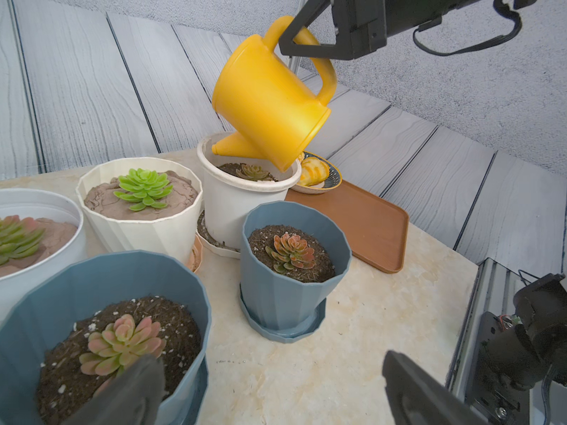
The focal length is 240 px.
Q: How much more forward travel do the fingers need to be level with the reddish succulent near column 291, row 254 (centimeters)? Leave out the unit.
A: 18.9
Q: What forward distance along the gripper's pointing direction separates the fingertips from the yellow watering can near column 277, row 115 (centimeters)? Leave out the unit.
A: 21.9
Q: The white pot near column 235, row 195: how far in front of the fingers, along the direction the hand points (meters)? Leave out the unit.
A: 0.259
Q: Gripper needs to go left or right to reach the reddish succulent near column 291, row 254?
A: right
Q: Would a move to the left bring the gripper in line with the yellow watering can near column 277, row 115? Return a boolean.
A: false
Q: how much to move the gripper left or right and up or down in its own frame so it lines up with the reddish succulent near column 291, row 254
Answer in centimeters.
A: 3.3 to the right; 7.8 down
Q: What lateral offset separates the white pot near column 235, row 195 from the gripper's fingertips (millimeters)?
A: 43 to the left
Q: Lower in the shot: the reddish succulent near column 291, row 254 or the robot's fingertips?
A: the robot's fingertips
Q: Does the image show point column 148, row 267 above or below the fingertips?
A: above
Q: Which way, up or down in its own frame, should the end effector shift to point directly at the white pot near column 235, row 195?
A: down
